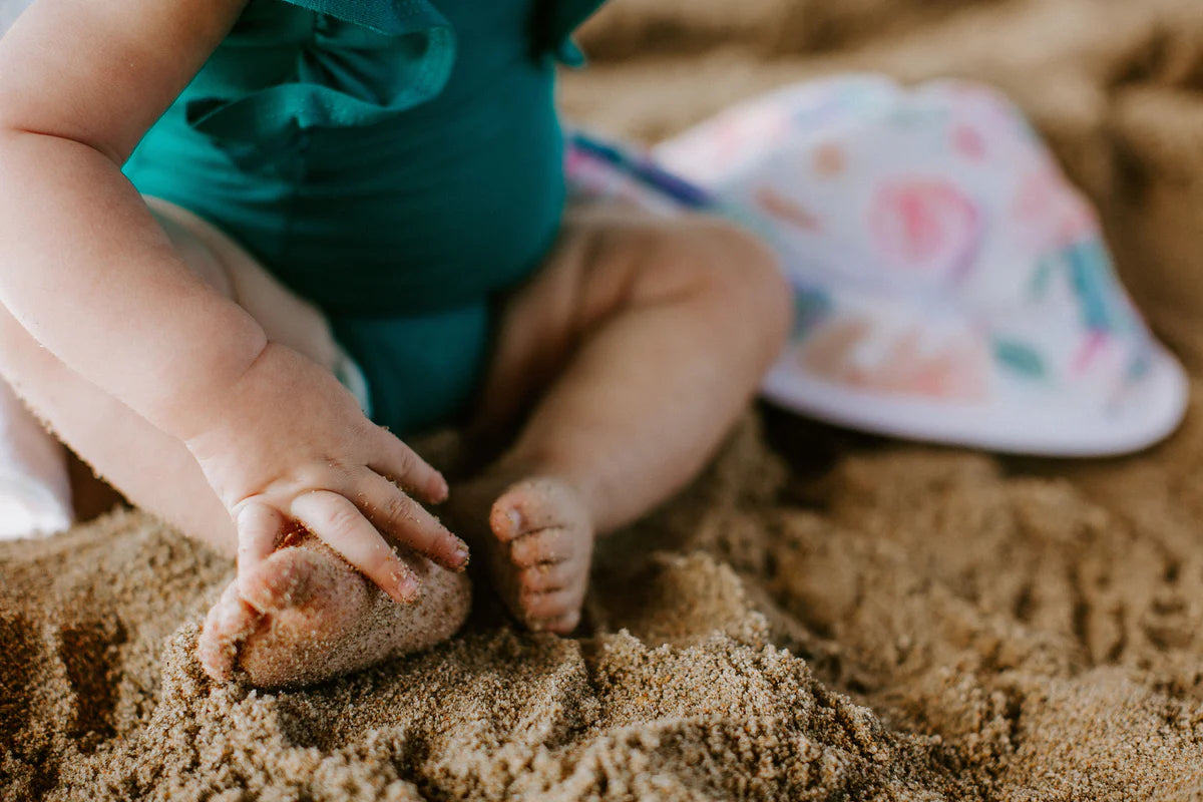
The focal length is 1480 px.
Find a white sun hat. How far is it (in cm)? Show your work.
Position in the image: (920, 267)
Edges: (573, 137), (1175, 421)
Apparent span = sqrt((1175 - 573)**2 + (421 - 137)**2) = 666 px
True span ~ 27.0 cm
Distance from the camera = focal length * true span / apparent span = 1480 * 27.0 / 666 = 60.0 cm
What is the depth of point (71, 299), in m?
0.35
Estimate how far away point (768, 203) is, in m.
0.62
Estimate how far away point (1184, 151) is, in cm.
67.7
